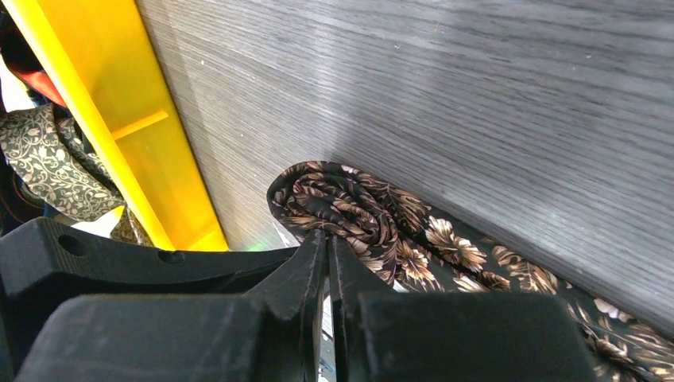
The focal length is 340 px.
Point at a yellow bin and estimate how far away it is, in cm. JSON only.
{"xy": [85, 35], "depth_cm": 18.9}
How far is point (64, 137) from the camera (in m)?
0.23
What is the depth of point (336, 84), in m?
0.13
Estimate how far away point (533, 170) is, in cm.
9.7
